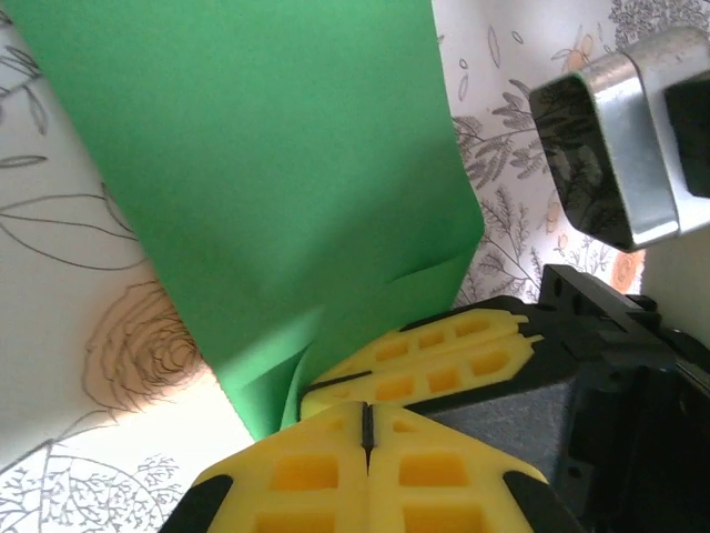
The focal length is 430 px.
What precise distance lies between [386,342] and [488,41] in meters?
0.102

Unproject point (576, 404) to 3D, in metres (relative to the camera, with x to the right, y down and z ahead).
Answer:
(0.046, 0.029, 0.090)

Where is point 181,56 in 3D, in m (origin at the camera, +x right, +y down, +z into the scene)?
(-0.035, -0.041, 0.084)

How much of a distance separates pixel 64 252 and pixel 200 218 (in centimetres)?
2.6

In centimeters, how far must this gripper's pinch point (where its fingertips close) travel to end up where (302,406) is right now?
3.0

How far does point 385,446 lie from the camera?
0.071m

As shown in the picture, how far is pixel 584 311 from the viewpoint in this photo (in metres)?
0.124

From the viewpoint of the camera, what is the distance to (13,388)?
0.261 ft

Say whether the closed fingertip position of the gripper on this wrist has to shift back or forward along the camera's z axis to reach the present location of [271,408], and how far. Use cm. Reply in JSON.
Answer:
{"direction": "forward", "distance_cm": 2.2}

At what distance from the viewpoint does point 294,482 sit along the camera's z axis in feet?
0.235

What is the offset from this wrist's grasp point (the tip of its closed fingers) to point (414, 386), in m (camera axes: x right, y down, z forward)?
(0.012, -0.005, 0.011)

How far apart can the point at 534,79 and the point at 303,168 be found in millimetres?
104

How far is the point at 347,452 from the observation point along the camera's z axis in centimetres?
7.0

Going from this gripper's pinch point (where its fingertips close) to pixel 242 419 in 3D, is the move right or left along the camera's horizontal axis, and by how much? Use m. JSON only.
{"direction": "left", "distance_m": 0.032}

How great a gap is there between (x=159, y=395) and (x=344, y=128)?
7.8 cm

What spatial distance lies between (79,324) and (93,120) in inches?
1.53

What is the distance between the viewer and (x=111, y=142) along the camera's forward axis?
0.263 ft

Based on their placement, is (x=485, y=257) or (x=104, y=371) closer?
(x=104, y=371)

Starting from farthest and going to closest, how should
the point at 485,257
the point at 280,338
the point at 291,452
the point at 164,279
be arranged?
the point at 485,257 → the point at 280,338 → the point at 164,279 → the point at 291,452

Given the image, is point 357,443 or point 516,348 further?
point 516,348

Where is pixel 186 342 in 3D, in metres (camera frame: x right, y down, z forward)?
(-0.039, 0.017, 0.099)

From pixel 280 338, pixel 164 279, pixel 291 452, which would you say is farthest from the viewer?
pixel 280 338

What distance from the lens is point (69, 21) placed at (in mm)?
72

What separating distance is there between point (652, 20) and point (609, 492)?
22.1cm

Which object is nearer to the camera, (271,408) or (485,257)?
(271,408)

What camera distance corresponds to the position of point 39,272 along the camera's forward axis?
78mm

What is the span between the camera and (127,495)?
0.098m
